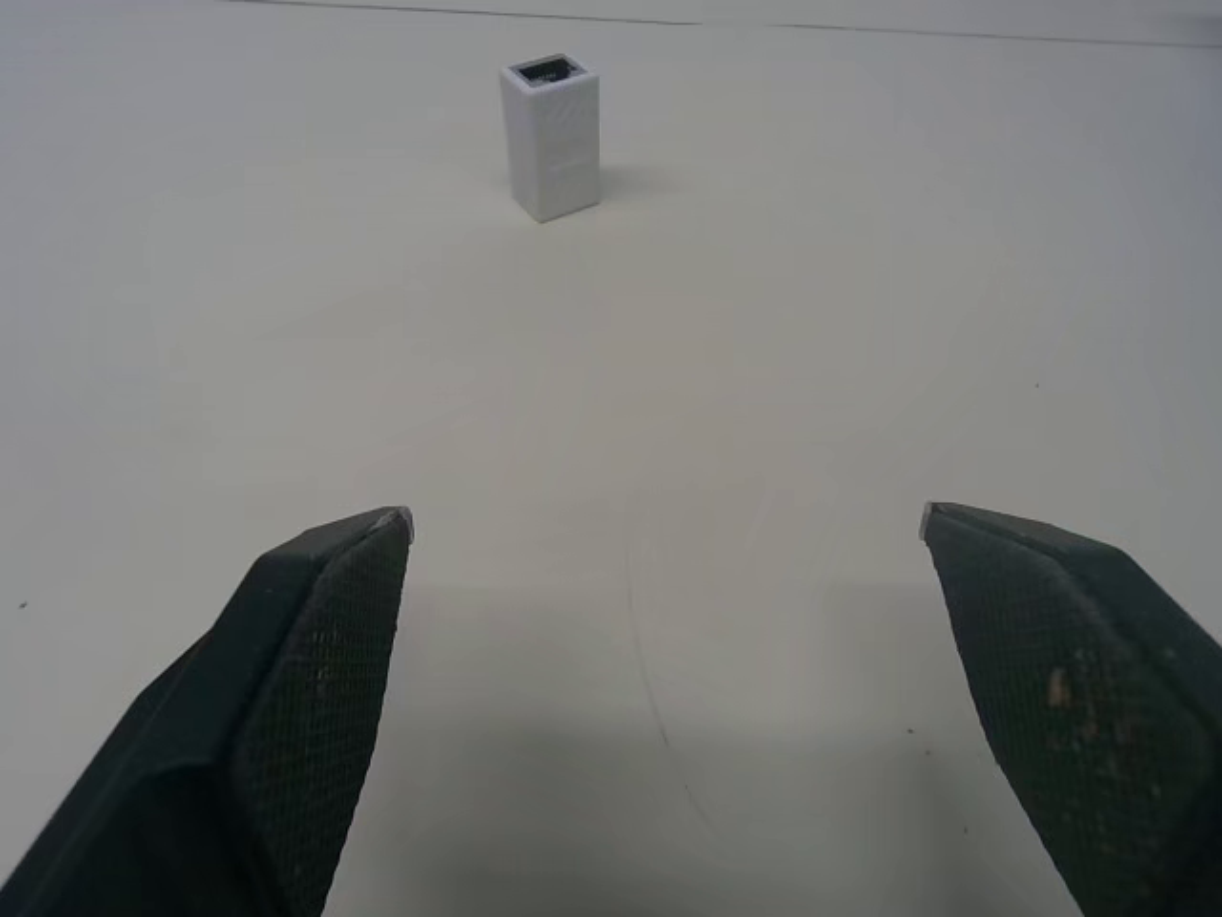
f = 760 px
Quick check: the white coupler wider than 4cm? Yes or no?
no
